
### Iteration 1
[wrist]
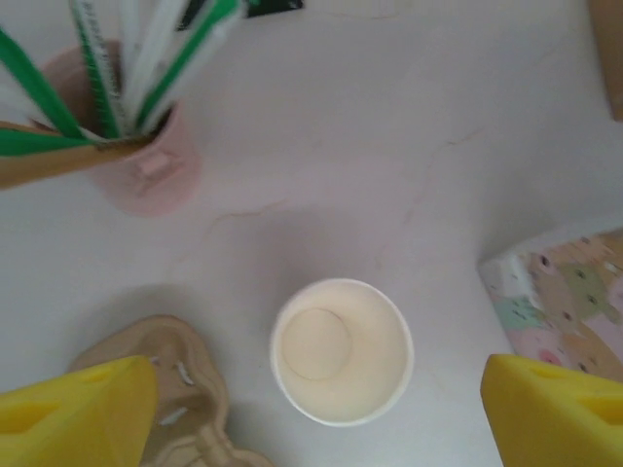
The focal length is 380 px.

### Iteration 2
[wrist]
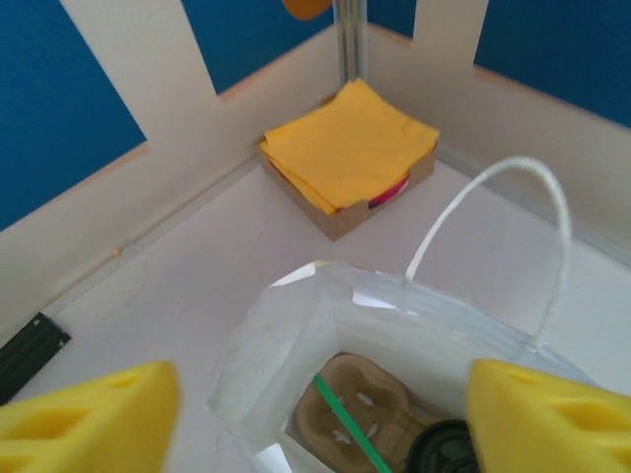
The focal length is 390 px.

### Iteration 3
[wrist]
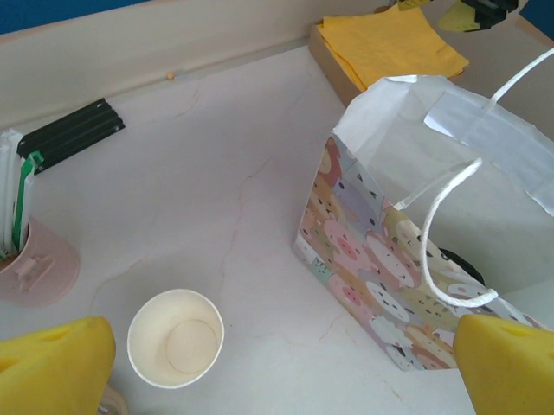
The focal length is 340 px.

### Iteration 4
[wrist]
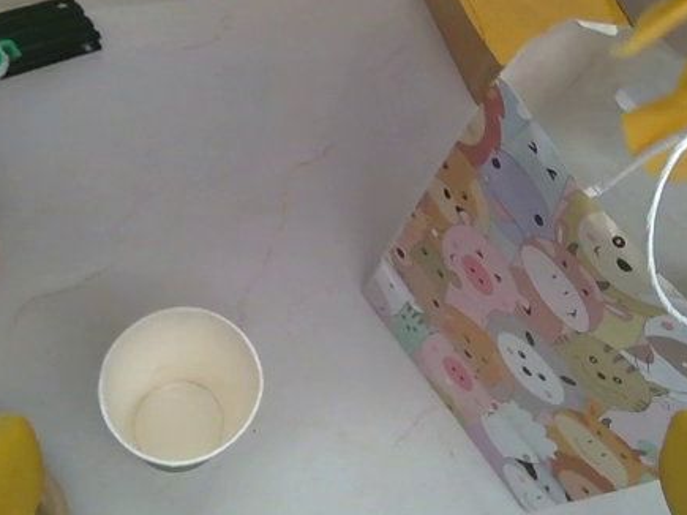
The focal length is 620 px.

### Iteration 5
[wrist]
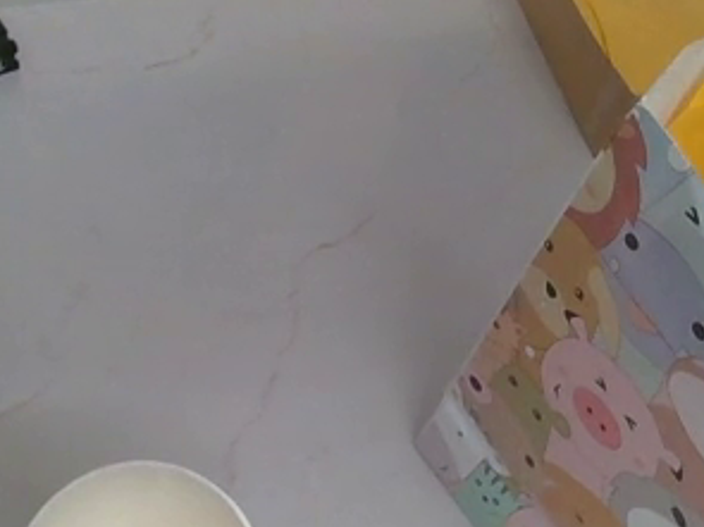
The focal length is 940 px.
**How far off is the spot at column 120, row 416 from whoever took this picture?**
19in.

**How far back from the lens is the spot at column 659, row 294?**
12in.

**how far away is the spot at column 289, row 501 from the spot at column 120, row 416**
4in.

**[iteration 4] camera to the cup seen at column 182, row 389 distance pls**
18in.

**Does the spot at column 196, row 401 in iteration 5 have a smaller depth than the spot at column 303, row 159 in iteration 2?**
Yes.

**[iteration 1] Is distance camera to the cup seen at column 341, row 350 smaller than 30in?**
Yes.

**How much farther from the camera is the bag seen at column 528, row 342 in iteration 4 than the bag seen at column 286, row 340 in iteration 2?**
3in.

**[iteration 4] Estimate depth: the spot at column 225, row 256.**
20in.

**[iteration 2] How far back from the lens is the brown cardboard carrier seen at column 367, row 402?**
17in.

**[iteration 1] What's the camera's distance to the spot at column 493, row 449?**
13in.

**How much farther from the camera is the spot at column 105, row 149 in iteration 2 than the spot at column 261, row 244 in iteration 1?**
7in.

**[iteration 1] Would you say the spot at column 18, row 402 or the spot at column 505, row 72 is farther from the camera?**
The spot at column 505, row 72.

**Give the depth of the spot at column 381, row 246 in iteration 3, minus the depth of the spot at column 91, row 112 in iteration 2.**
-9in.

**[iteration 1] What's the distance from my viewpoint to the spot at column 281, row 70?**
16in.

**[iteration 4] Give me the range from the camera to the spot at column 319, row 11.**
26in.

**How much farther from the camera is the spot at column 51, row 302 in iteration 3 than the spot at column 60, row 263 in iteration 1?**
4in.

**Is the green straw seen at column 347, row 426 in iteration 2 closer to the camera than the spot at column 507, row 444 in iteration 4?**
Yes.

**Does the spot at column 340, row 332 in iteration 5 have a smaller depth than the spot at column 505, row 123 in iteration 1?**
No.

